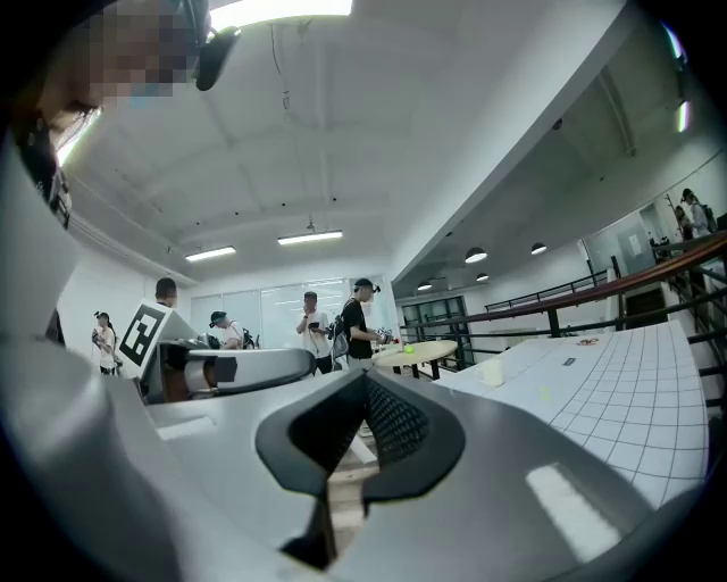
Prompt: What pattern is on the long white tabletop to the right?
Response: A grid of dark lines

Prompt: How far off is the spot at 492,372 from whoever took this picture? Round it. Answer in a sentence.
Response: From the viewpoint of this photo, the spot at 492,372 is 0.5 m away.

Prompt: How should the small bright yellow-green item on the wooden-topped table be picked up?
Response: Grip it gently so it doesn't roll off

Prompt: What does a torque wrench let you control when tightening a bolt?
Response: The amount of torque applied

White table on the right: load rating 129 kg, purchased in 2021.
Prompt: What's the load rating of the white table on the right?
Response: The white table is rated for 129 kg.

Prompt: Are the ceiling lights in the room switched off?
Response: No, the ceiling lights are on.

